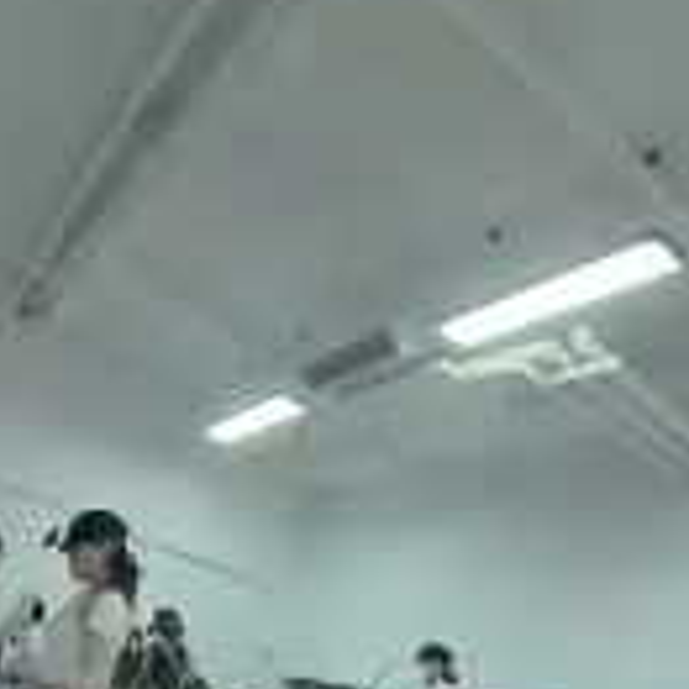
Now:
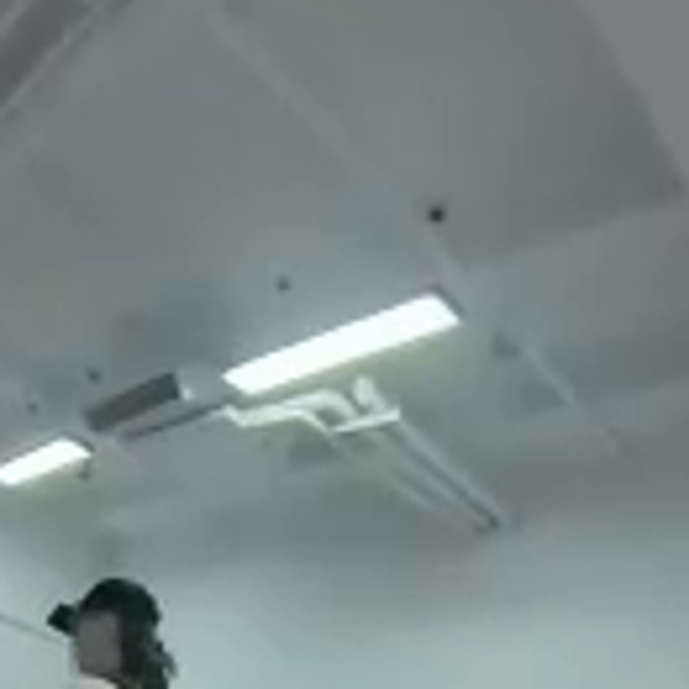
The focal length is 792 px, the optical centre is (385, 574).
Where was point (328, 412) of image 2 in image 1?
[545, 362]
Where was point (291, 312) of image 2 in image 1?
[505, 263]
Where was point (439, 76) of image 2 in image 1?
[650, 16]
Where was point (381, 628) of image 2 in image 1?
[598, 577]
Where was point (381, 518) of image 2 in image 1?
[596, 466]
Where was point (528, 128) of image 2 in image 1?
out of view
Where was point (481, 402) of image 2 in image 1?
out of view
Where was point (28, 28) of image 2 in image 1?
out of view
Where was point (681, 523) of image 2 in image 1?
out of view
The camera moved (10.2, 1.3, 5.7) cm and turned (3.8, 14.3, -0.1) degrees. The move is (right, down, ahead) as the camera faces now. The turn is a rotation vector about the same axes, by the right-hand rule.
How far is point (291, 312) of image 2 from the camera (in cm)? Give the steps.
Match in image 1: (505, 263)
Lens distortion: too large to triangulate
Depth ≈ 389.0 cm
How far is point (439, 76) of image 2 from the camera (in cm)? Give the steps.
Match in image 1: (650, 16)
Lens distortion: too large to triangulate
Depth ≈ 244.3 cm
